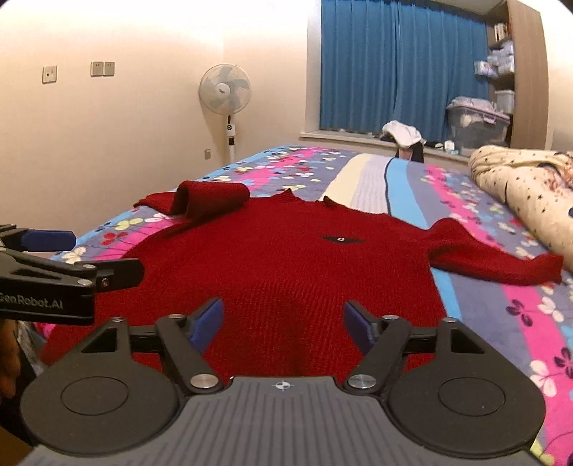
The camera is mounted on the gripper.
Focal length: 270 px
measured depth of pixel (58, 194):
99.3 cm.
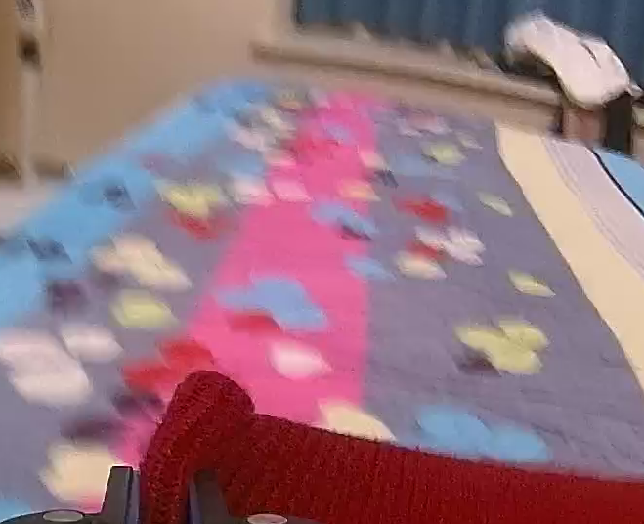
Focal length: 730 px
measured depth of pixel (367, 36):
247.0 cm.
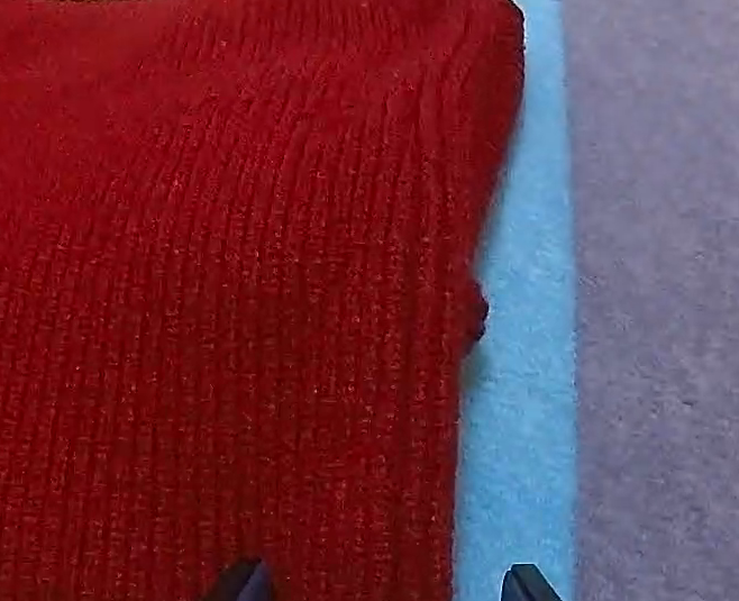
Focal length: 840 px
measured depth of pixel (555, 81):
31.1 cm.
